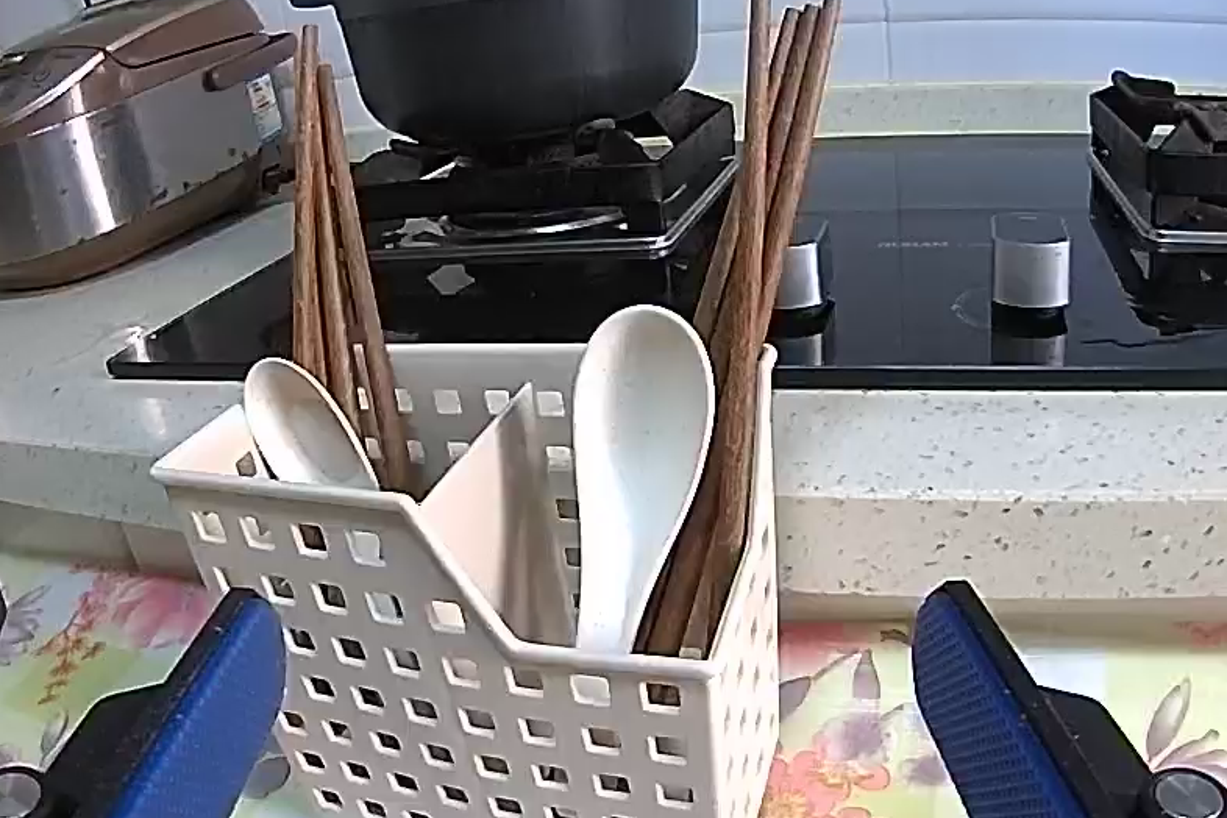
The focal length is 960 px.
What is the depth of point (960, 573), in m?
0.276
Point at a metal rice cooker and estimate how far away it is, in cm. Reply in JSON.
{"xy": [128, 124], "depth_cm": 67.5}
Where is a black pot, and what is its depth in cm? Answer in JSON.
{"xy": [519, 25], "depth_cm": 49.1}
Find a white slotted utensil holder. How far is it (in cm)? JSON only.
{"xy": [450, 737], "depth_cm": 24.2}
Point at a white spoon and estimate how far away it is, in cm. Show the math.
Position in the image: (640, 384)
Edge pixels: (643, 306), (643, 611)
Apparent size = 611 - 306 = 305 px
Physical size ≈ 7.5 cm
Depth = focal length · physical size / apparent size = 960 · 7.5 / 305 = 23.6 cm
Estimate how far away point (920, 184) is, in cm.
57.8
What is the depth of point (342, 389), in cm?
29.0
